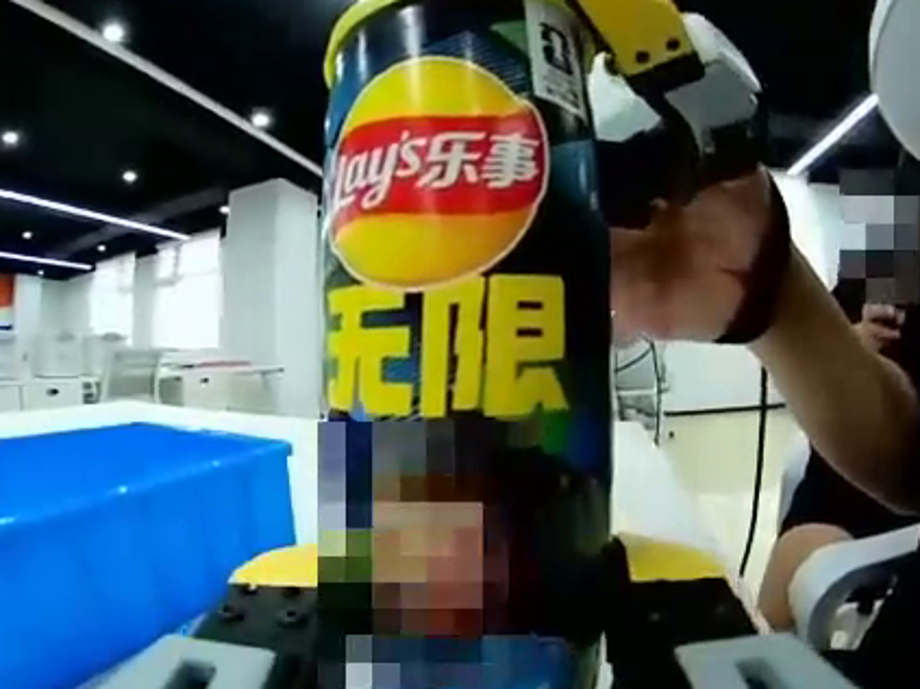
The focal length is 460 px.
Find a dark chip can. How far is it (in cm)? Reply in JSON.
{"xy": [468, 253], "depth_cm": 7.2}
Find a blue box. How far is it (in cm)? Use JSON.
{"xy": [129, 533], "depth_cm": 13.1}
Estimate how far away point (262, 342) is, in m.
4.08
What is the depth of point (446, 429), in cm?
7.1
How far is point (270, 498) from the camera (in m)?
0.23
